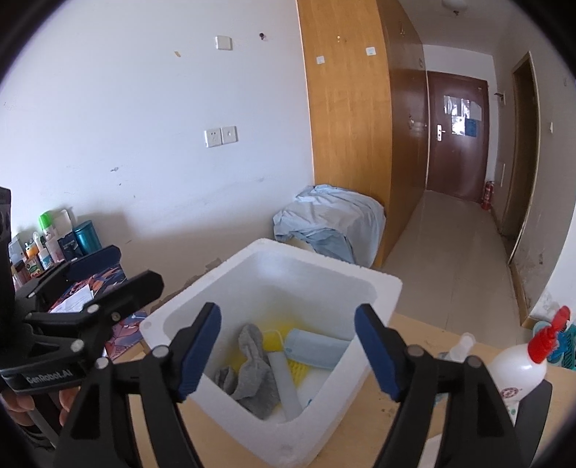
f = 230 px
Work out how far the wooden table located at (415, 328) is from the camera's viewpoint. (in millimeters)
303 millimeters, roughly.
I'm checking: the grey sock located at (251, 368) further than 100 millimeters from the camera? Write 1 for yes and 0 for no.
1
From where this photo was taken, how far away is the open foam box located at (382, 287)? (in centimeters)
I'd estimate 18.1 centimeters.
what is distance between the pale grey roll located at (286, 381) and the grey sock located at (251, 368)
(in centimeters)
~4.7 centimeters
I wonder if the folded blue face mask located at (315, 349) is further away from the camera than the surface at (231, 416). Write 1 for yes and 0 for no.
1
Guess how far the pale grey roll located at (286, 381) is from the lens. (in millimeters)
217 millimeters, roughly.
